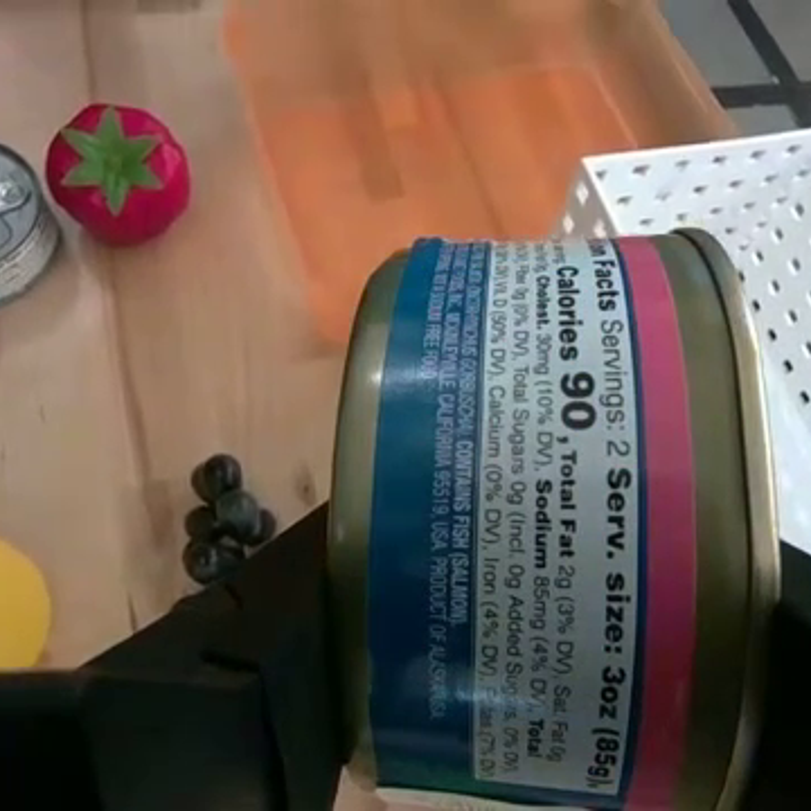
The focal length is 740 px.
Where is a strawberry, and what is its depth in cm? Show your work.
Position in the image: (120, 181)
Endpoints: (74, 218), (165, 127)
Apparent span = √((165 - 74)² + (218 - 127)²) = 129 px
Actual span ≈ 6.2 cm
Distance = focal length · actual span / apparent span = 740 · 6.2 / 129 = 35.6 cm
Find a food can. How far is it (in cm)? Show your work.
Position in the image: (555, 528)
Endpoints: (331, 532), (774, 516)
Apparent span = √((774 - 331)² + (532 - 516)²) = 443 px
Actual span ≈ 4.4 cm
Distance = focal length · actual span / apparent span = 740 · 4.4 / 443 = 7.3 cm
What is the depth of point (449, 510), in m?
0.074
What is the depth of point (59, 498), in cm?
32.8
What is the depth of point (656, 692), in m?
0.072
